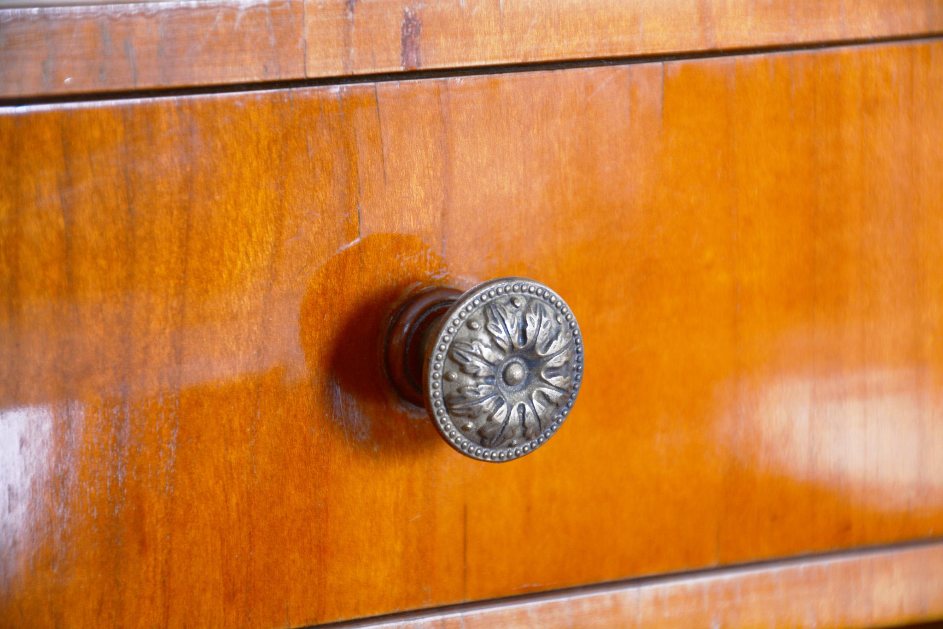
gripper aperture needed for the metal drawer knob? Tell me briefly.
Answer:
The real width of the metal drawer knob is roughly 0.030 m.
